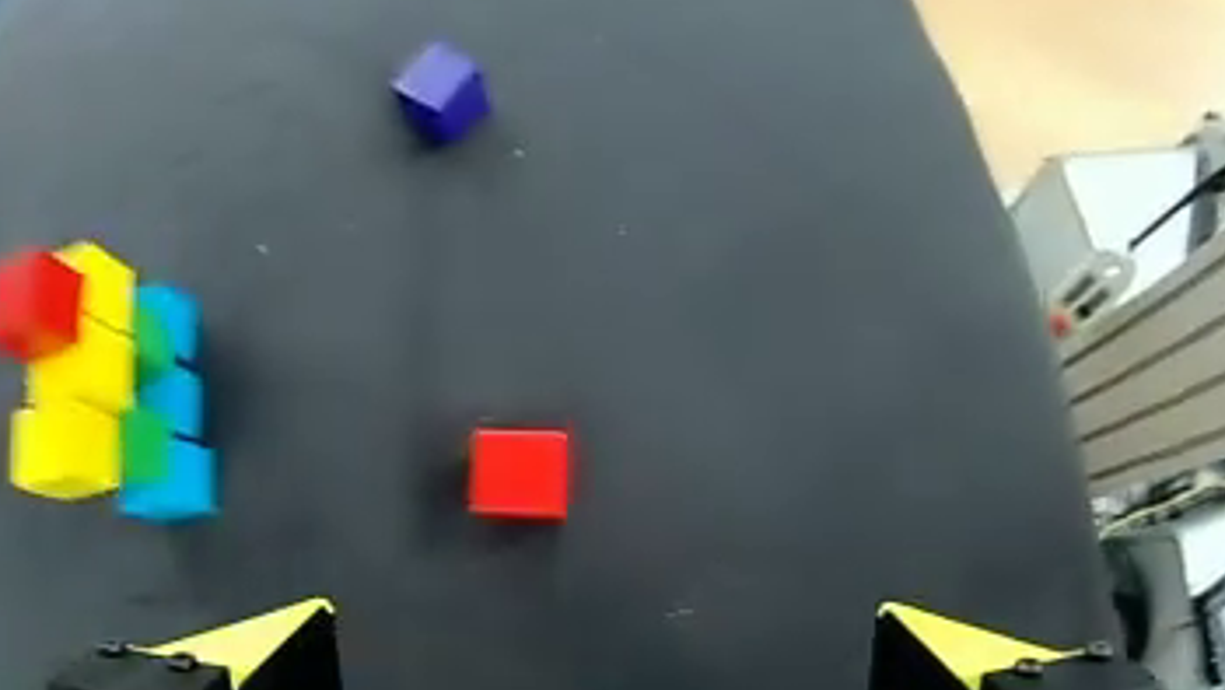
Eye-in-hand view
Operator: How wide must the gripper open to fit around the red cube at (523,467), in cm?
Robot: about 3.5 centimeters
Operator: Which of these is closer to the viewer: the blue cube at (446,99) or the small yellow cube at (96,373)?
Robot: the small yellow cube
